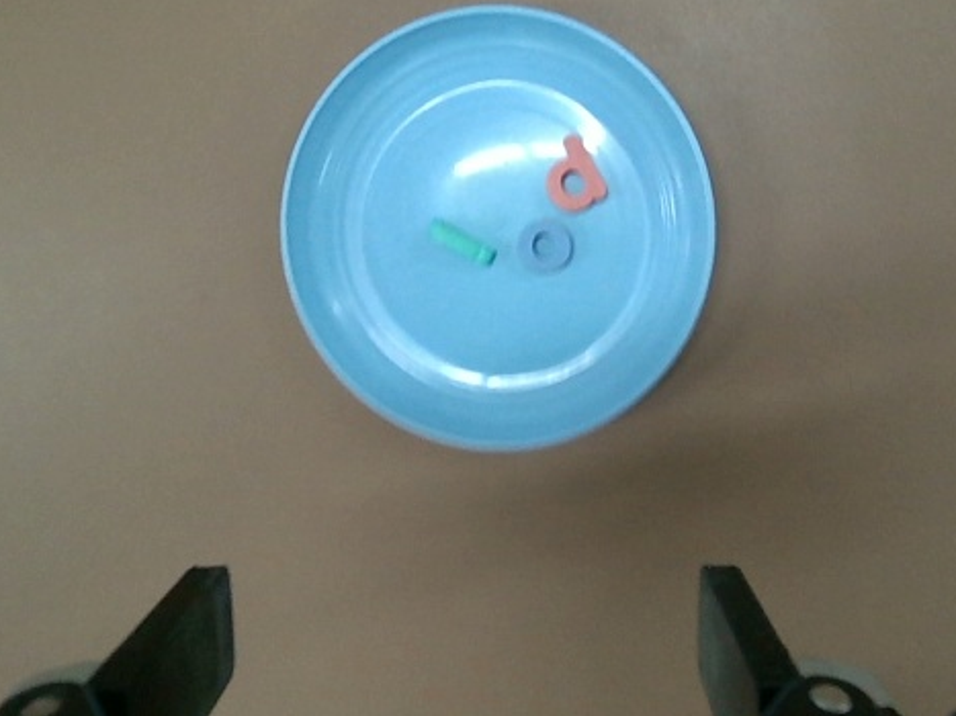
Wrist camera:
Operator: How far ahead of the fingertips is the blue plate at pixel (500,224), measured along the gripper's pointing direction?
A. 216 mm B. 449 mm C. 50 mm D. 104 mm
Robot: A
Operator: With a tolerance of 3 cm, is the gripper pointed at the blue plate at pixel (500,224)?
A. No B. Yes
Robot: A
